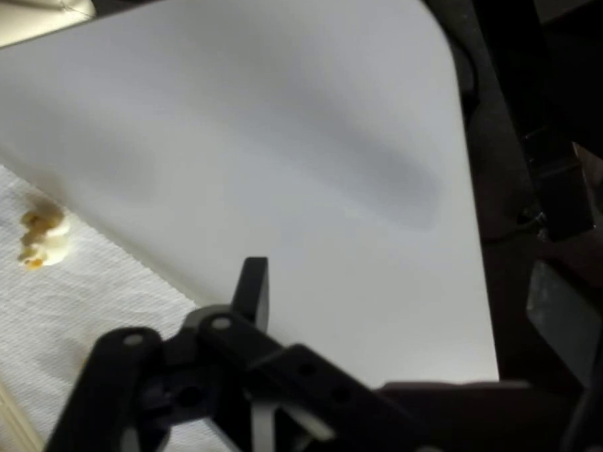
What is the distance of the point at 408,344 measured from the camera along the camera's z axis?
19.9 cm

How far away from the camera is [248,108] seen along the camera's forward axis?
0.535 ft

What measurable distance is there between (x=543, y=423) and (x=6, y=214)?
7.37 inches

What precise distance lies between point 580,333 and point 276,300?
0.106 metres

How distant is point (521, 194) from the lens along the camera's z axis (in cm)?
91.4

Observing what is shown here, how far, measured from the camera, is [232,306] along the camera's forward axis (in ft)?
0.418

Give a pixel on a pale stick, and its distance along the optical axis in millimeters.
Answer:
(8, 412), 229 millimeters

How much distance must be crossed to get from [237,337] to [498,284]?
0.986m

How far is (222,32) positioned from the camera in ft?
0.504

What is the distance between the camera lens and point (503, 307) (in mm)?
1018

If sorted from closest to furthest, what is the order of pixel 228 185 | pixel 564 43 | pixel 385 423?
pixel 385 423, pixel 228 185, pixel 564 43

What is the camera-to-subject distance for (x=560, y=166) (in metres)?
0.826

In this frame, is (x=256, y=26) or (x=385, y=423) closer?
(x=385, y=423)

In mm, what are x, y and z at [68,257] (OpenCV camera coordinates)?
(-91, 13, 192)

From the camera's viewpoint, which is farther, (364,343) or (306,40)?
(364,343)

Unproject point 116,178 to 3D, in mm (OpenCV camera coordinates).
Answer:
(-66, -17, 177)

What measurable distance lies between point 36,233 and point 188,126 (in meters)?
0.072

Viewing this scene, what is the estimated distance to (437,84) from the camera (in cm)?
15.6
